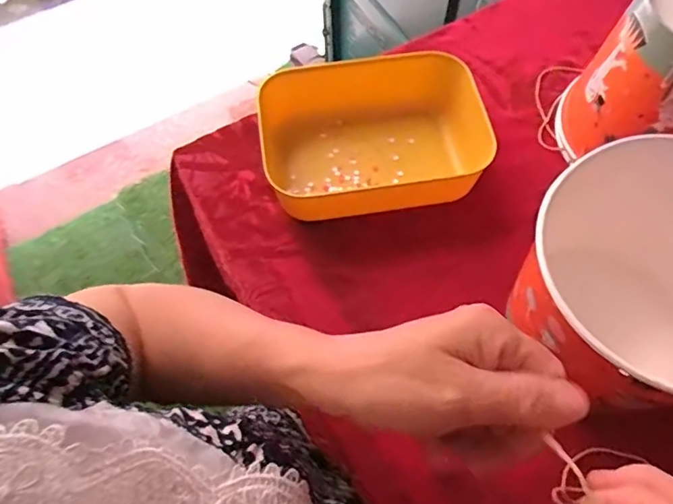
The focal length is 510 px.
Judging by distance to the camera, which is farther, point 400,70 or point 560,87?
point 560,87

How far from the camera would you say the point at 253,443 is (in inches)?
11.63

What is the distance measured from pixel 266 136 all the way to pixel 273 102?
0.031 meters

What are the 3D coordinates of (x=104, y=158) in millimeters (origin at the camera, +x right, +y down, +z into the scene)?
(-719, -291, 1571)

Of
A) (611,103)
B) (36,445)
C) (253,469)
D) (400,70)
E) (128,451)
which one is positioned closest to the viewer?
(36,445)

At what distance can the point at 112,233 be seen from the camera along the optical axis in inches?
57.13

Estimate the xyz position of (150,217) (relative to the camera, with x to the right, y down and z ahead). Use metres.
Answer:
(-0.527, -0.097, 1.442)

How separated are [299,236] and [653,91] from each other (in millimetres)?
293

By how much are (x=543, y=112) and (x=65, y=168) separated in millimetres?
1474

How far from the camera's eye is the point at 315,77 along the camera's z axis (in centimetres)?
45.9

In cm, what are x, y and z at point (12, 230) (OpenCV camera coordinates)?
(-98.3, -6.6, 154.0)

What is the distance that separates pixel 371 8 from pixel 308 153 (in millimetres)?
935

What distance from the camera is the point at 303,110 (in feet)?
1.570

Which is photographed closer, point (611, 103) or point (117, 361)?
point (117, 361)

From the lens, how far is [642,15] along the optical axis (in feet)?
1.238

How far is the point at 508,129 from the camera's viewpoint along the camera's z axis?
0.492 meters

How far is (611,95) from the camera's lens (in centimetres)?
41.0

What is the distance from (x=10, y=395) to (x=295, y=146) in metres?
0.327

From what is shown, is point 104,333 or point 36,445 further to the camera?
point 104,333

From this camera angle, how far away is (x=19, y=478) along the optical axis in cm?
18.6

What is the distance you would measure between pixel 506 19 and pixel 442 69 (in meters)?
0.167

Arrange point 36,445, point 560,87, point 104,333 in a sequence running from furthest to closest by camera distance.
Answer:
point 560,87
point 104,333
point 36,445

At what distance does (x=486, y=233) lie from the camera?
1.441ft
